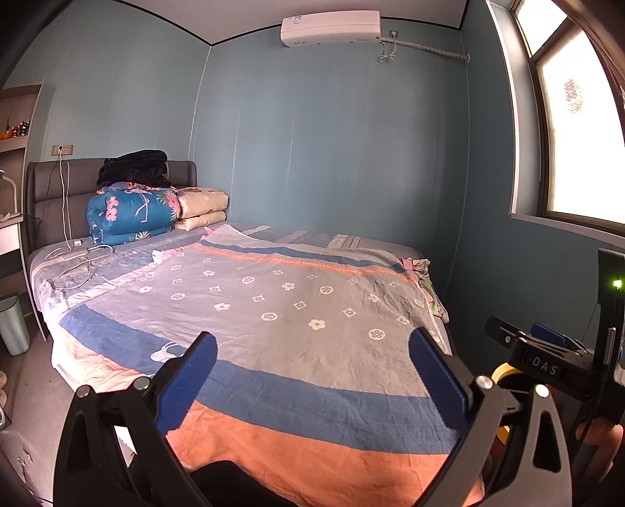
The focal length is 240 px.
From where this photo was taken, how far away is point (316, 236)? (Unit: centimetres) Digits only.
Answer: 180.6
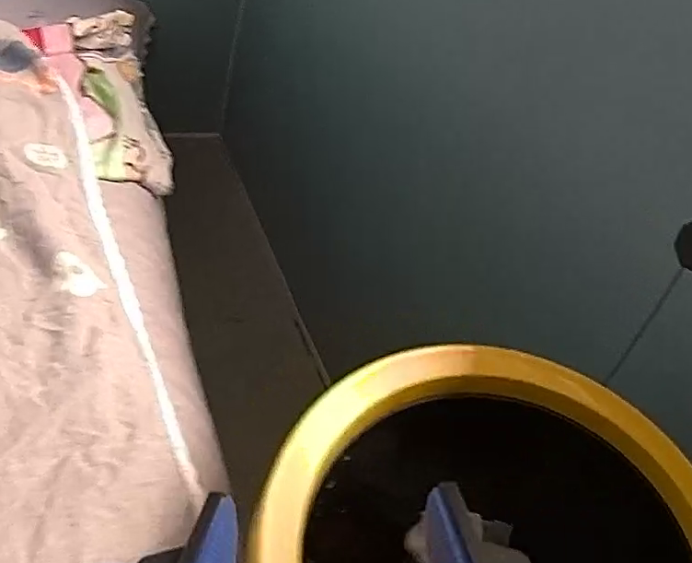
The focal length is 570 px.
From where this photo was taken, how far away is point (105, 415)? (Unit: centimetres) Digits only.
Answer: 29.5
